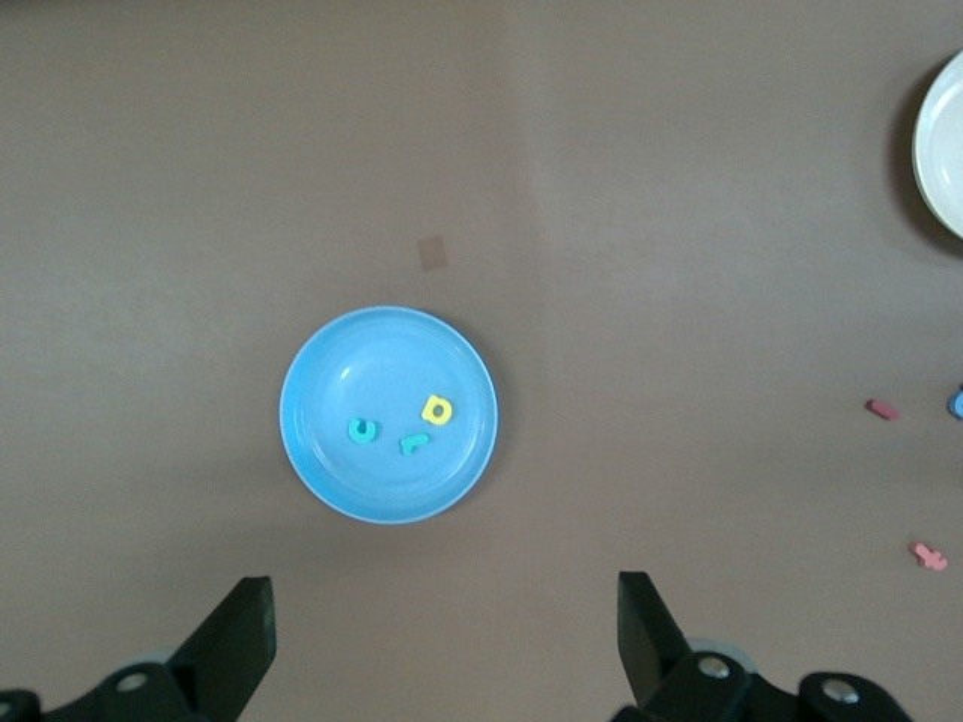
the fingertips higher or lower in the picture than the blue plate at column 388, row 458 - Lower.
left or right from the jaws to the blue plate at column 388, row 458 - Left.
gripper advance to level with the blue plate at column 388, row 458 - 38.1 cm.
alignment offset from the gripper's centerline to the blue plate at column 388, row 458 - Left by 8.2 cm; down by 5.6 cm.
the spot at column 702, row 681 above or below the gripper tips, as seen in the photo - Below.
